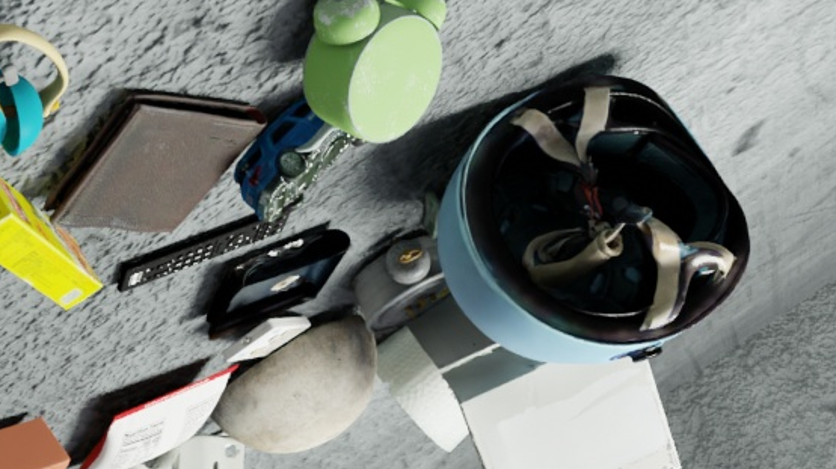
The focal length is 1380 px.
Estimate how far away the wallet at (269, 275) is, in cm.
109.9
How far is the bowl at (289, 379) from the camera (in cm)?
131.7
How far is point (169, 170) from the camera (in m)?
0.818
